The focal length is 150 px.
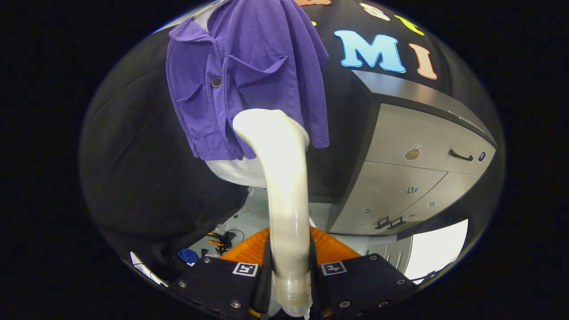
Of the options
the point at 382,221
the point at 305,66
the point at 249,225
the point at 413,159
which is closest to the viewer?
the point at 305,66

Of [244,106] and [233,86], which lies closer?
[233,86]

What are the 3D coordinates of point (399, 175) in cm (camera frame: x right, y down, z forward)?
(26.7, 2.7, 28.2)

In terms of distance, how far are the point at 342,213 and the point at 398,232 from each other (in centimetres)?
65.4

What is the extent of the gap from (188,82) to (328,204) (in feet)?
3.884

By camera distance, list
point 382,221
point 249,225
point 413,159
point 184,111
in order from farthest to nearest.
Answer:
point 249,225 > point 382,221 > point 184,111 > point 413,159

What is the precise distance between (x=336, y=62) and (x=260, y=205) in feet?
4.217

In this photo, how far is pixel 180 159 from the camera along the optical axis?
2.415 ft

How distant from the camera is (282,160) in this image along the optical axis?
11.3 centimetres

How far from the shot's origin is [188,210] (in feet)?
2.749

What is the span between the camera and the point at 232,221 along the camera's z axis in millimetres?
1110

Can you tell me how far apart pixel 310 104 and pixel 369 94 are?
0.109m

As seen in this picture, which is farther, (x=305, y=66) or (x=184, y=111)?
(x=184, y=111)

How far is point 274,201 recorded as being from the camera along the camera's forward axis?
108 millimetres

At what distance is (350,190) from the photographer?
1.326 ft

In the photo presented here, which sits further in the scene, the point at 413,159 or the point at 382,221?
the point at 382,221

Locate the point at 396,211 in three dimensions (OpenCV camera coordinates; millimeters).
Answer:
(420, 207, 438)

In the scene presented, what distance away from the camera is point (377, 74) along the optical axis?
0.278 meters

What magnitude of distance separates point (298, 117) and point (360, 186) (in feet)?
0.876

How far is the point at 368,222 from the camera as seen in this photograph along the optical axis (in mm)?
573

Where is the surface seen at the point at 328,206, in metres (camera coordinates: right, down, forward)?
(0.302, 0.371, 1.091)

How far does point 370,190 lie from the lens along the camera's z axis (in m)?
0.366

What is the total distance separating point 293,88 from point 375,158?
0.222 m
